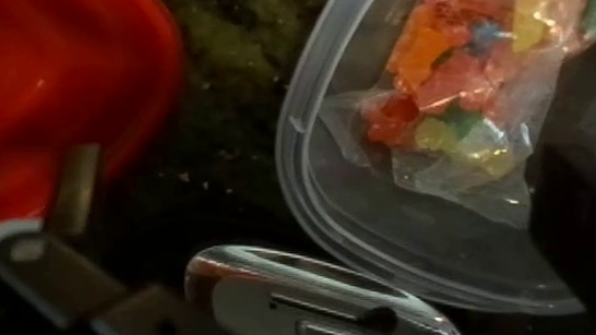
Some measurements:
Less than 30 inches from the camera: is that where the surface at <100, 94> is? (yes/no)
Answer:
Yes.
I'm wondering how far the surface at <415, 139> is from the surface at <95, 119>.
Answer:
Roughly 5.2 inches.
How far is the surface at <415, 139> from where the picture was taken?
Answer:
Roughly 13.1 inches.
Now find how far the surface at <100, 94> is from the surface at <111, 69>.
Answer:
Roughly 0.5 inches.
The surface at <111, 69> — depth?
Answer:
Roughly 12.7 inches.
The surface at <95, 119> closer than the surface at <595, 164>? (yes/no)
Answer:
No.
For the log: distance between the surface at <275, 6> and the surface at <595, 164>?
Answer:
Roughly 7.8 inches.
